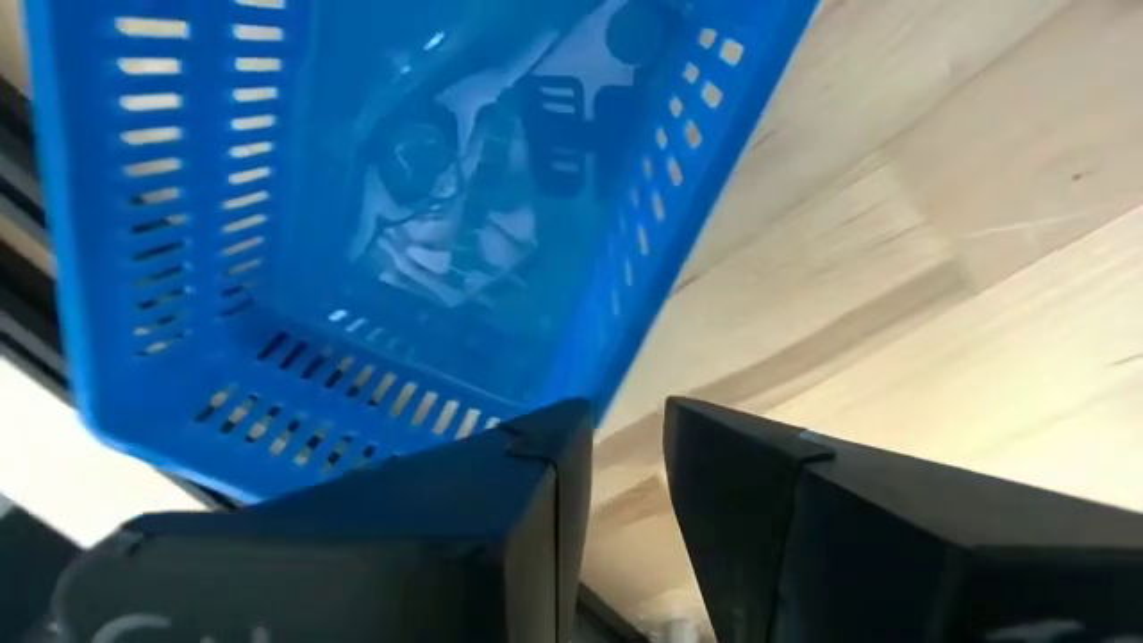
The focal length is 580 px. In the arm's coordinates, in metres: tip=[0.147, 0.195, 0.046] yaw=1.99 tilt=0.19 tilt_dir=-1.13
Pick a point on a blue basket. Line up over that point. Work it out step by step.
Blue basket: at (311, 331)
Spot straight below the gripper: (652, 324)
Offset right in the image ≈ -0.104 m
Offset up in the image ≈ -0.005 m
Image right, in the arm's axes = (cos(yaw), sin(yaw)) = (cos(1.99), sin(1.99)) = (-0.407, 0.913)
Image up, in the arm's axes = (-sin(yaw), cos(yaw)) = (-0.913, -0.407)
Move = offset right * image right + offset up * image up = -0.104 * (-0.407, 0.913) + (-0.005) * (-0.913, -0.407) = (0.047, -0.093) m
Goal = tip + move = (0.147, 0.195) + (0.047, -0.093) = (0.194, 0.102) m
Distance to move = sqrt(0.047^2 + (-0.093)^2) = 0.104 m
Lined up before moving (within 0.02 m)? 0.104 >= 0.02, so no
